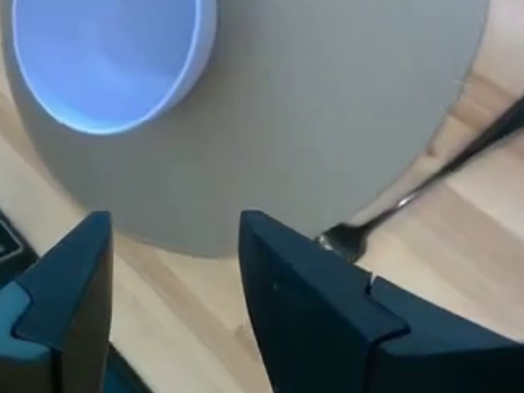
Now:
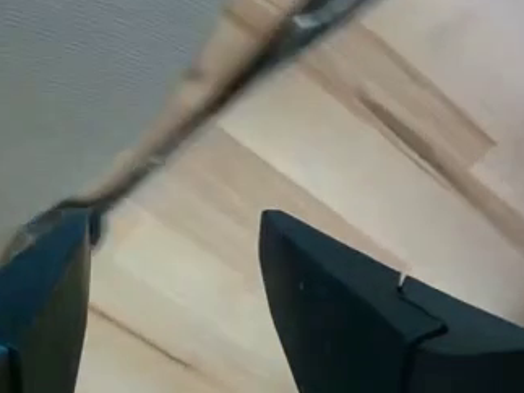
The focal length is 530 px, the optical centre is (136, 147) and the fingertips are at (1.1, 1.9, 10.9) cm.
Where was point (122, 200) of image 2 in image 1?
[376, 228]
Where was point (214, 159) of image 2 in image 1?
[443, 206]
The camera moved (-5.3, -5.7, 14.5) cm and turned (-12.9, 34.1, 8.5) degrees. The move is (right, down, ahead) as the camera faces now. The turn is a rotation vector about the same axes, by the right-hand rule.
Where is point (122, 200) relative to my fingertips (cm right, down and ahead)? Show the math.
Match in image 1: (376, 228)
Lens distortion: small
Without the rotation = (376, 228) rotated by (12.9, -34.1, -8.5) degrees = (44, 93)
Shift in y = 93 - 200 = -107 px
Pixels from centre = 93 - 147 = -54 px
Depth = (focal length × move down - pixels from centre × move ahead) / shift = (530 × (-5.7) - (-54) × 14.5) / (-107) = (-3021 - (-783)) / (-107) = -2238 / (-107) = 20.9 cm
Right of the camera = (x - centre x) × depth / focal length = (122 - 136) × 20.9 / 530 = -0.6 cm
Down from the camera = (y - centre y) × depth / focal length = (200 - 147) × 20.9 / 530 = 2.1 cm
Offset = (right, down, depth) - fingertips = (-0.6, 2.1, 20.9) - (1.1, 1.9, 10.9) = (-1.7, 0.2, 10.0) cm
Would the fingertips close on that exact spot? no
